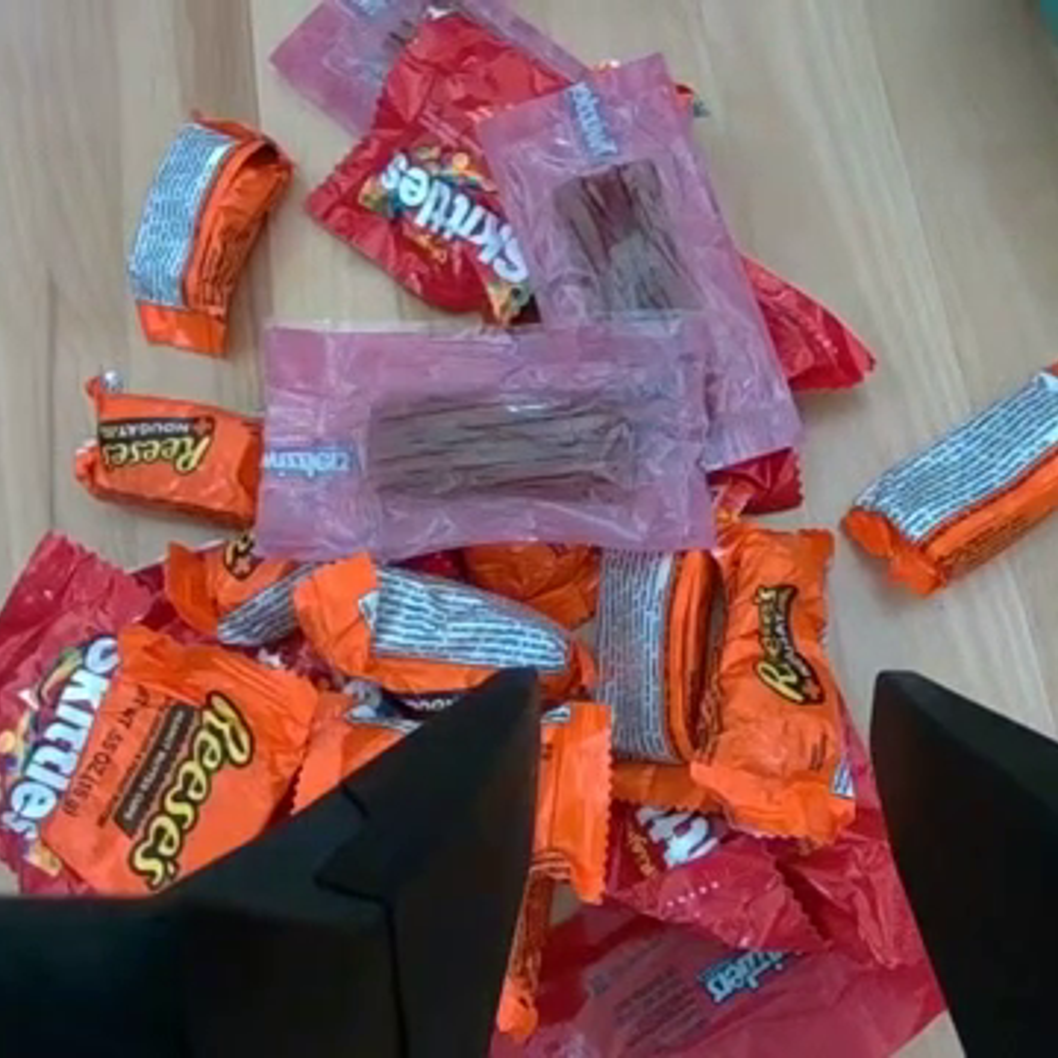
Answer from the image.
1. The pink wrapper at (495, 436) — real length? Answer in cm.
10.9 cm
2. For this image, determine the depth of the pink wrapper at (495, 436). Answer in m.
0.232 m
